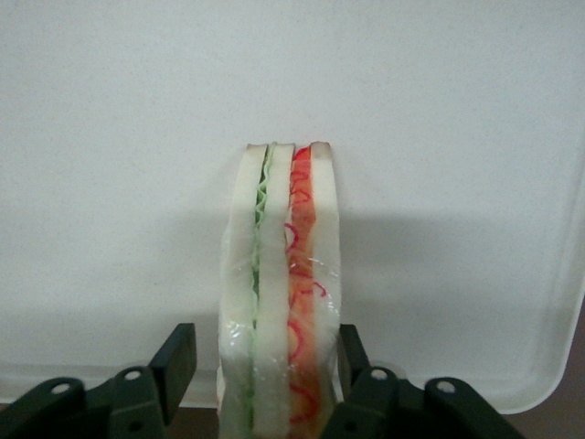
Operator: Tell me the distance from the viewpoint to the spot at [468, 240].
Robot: 21.1 centimeters
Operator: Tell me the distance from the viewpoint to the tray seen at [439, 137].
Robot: 19.8 centimeters
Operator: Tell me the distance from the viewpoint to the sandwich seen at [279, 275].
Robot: 14.7 centimeters
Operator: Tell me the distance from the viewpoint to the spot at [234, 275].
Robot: 14.9 centimeters
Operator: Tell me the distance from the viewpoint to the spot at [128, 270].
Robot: 20.4 centimeters
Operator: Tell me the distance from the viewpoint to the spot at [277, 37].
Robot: 18.4 centimeters
